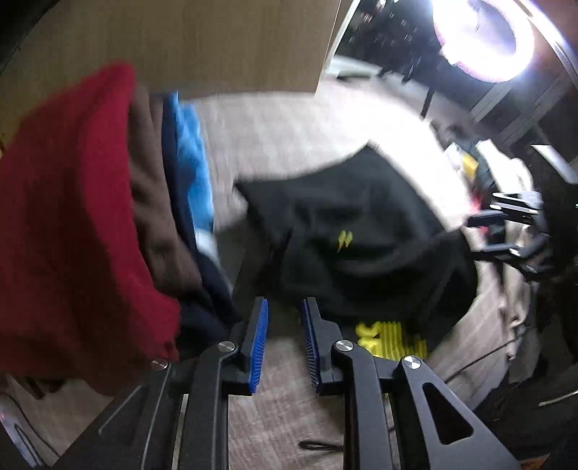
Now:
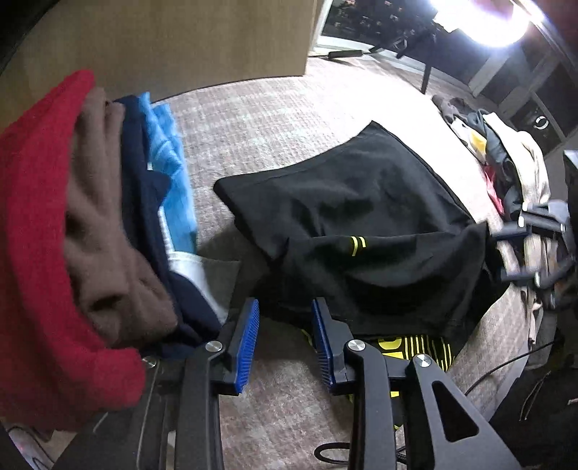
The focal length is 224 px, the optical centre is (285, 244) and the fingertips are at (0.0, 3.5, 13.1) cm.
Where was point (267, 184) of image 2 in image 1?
[278, 185]
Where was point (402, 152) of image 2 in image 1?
[392, 173]
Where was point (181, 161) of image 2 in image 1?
[203, 159]
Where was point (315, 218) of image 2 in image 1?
[314, 218]
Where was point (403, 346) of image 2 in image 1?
[378, 334]
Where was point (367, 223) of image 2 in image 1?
[354, 229]
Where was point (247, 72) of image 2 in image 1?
[265, 84]
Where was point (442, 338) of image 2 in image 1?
[419, 334]
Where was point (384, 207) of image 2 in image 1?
[369, 217]
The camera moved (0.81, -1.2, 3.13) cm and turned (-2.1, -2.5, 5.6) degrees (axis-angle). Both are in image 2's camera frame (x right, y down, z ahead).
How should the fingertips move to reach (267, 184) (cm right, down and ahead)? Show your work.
In image 1: (278, 185)
Lens distortion: too large to triangulate
Depth ≈ 13.9 cm
Right of the camera = (x − centre x) × depth / focal length = (267 − 285) × 13.9 / 224 = -1.1 cm
Down from the camera = (y − centre y) × depth / focal length = (184 − 244) × 13.9 / 224 = -3.7 cm
Offset = (right, down, depth) − fingertips = (-1.1, -3.7, 13.9) − (0.0, 3.5, 13.1) = (-1.1, -7.2, 0.8) cm
Would the fingertips close on that exact spot? no
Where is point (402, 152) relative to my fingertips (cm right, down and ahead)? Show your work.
In image 1: (392, 173)
Lens distortion: too large to triangulate
Depth ≈ 19.1 cm
Right of the camera ≈ 11.9 cm
Down from the camera ≈ -9.3 cm
Offset = (right, down, depth) − fingertips = (11.9, -9.3, 19.1) − (0.0, 3.5, 13.1) = (11.9, -12.8, 6.0) cm
Would the fingertips close on that exact spot? no
